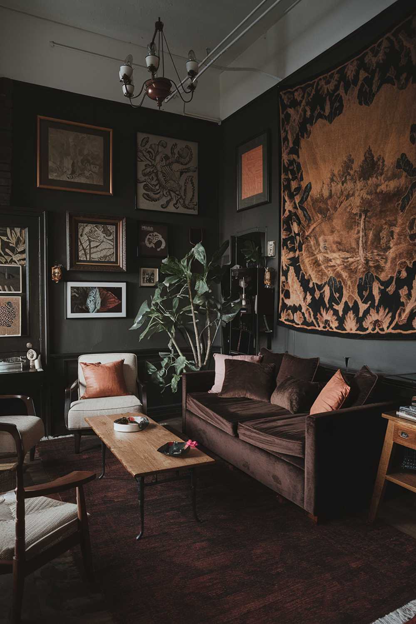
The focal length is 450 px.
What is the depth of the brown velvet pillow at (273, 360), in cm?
443.8
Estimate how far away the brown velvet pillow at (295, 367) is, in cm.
399.6
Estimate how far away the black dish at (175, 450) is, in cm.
297.9
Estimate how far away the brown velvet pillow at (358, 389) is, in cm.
323.4
